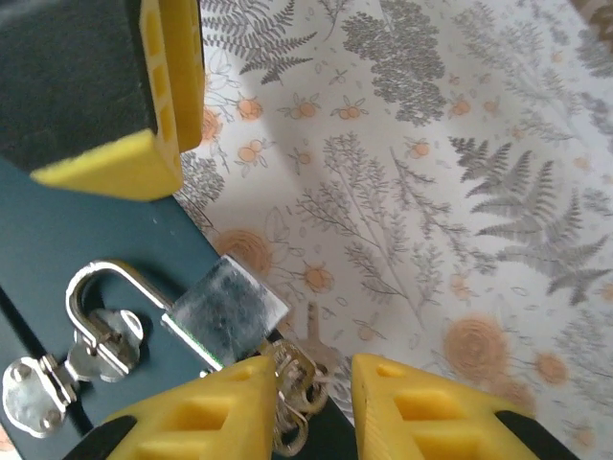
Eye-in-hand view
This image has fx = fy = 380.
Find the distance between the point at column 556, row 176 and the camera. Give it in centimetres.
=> 30.5 cm.
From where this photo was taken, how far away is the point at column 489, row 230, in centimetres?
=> 28.3 cm.
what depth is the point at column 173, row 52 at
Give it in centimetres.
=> 13.4 cm.
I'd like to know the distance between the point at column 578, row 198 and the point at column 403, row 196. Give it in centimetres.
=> 14.9 cm.
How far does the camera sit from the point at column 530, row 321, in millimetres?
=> 266 mm.
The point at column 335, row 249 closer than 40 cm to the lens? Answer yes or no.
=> Yes.
